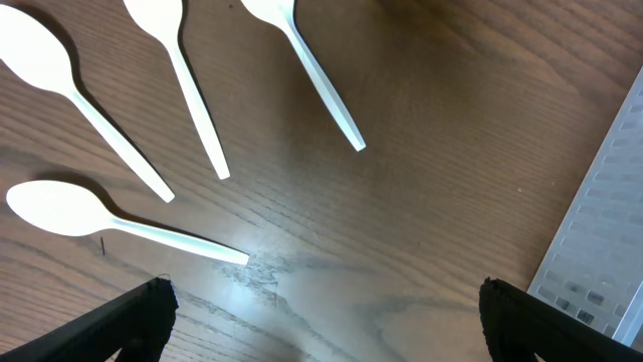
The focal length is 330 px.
**Question:** Someone sharing the camera's viewpoint is told to glance toward the cutlery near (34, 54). With 12 o'clock straight ahead, should they glance nearer 3 o'clock or 9 o'clock?
**Answer:** 9 o'clock

**Question:** To open up the sideways distance to the cutlery, should the arm shift right or left as seen by the wrist camera?
**Answer:** right

